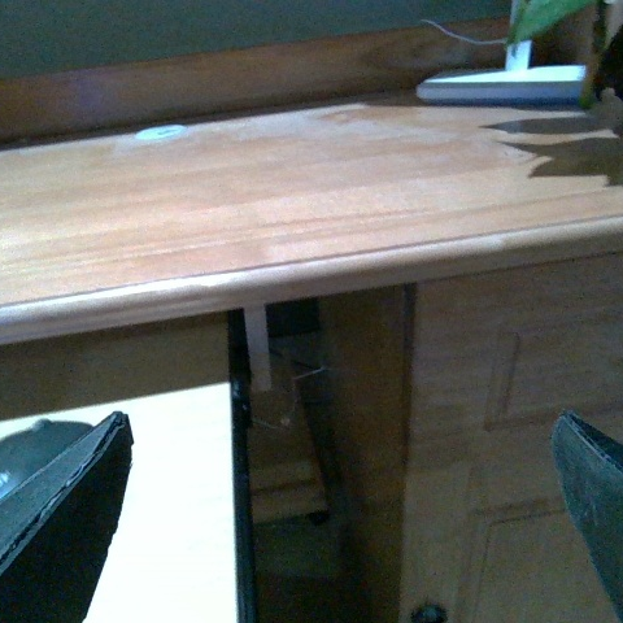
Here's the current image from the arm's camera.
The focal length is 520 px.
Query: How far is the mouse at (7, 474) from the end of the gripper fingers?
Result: 0.203 m.
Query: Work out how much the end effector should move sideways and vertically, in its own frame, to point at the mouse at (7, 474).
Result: Left: 0.141 m, then down: 0.112 m.
